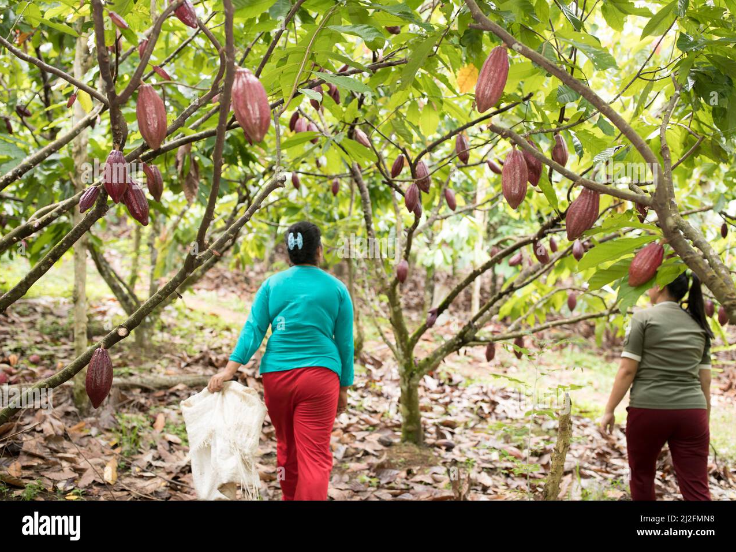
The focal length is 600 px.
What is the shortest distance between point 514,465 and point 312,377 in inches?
55.7

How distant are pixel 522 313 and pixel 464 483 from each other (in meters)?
1.16

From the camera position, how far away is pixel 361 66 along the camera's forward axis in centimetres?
121

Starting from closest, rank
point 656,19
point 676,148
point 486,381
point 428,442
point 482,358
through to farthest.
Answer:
point 656,19, point 676,148, point 428,442, point 486,381, point 482,358

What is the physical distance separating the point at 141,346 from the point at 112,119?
365 cm

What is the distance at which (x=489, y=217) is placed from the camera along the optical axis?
6.53 metres

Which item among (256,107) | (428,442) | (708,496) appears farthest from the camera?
(428,442)

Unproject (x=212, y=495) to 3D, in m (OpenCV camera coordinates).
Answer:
(-0.53, 0.74, 2.03)

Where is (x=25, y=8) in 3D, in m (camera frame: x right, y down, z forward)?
(-0.87, -0.68, 1.53)

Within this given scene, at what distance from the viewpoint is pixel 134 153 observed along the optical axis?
104cm

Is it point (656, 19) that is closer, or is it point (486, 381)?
point (656, 19)

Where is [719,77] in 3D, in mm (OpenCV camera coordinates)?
(722, -409, 1237)

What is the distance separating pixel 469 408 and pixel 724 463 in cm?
152

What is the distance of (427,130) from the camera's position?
207 centimetres

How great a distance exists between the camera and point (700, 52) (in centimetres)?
125

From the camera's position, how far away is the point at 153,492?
2.39 meters

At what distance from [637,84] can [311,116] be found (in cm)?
174

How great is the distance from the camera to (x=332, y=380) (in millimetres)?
2246

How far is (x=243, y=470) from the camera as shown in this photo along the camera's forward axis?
6.72ft

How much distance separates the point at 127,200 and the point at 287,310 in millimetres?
1231

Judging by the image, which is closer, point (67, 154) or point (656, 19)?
point (656, 19)

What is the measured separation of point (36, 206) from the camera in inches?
122

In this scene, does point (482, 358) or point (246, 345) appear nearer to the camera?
point (246, 345)
